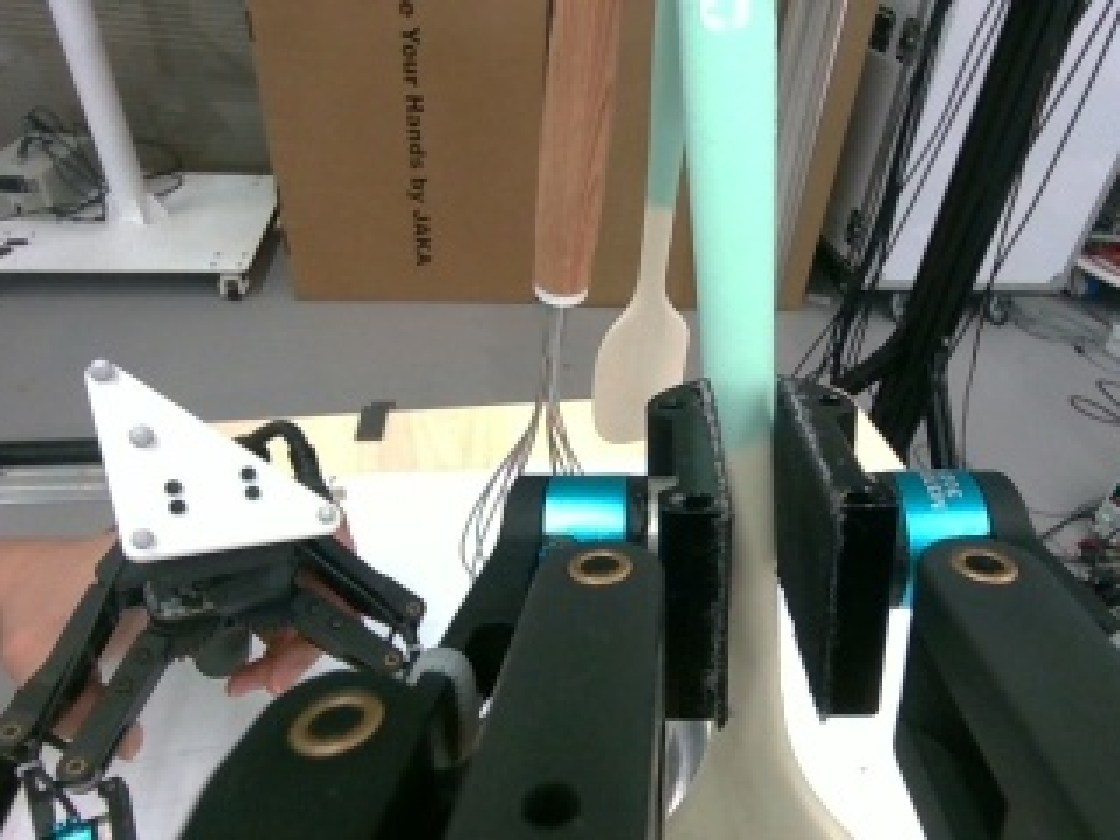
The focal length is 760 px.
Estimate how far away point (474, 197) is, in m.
1.916
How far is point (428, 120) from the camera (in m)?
1.778
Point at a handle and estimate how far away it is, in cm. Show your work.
Location: (575, 124)
Edge pixels: (539, 150), (606, 155)
Size in the image = sqrt((606 - 539)^2 + (155 - 150)^2) = 67 px
Real size ≈ 1.7 cm
Depth = focal length * real size / size in the image = 760 * 1.7 / 67 = 19.3 cm
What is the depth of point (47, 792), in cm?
23.9
